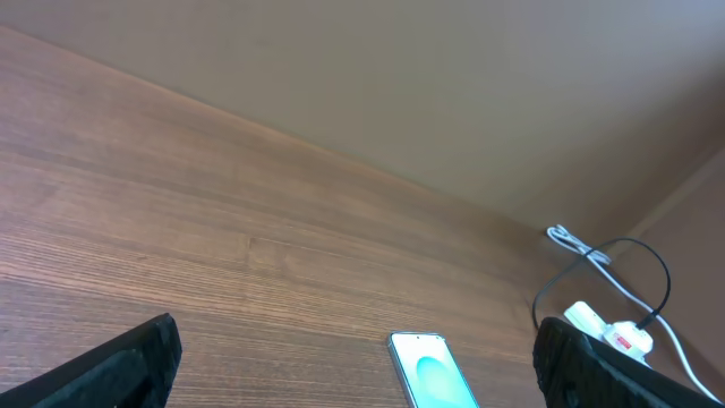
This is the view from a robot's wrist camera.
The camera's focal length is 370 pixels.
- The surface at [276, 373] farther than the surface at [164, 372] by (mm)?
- 181 mm, approximately.
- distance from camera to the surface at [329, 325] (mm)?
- Roughly 328 mm from the viewpoint.
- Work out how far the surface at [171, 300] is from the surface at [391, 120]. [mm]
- It's about 469 mm.
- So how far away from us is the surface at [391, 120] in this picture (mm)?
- It's roughly 641 mm from the lens.
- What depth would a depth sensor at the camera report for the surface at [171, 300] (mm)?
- It's 273 mm away.
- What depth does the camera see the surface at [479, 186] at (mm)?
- Maybe 772 mm.
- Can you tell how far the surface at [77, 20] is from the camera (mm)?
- Roughly 465 mm from the viewpoint.
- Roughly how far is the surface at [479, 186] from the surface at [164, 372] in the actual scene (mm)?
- Somewhere around 749 mm.
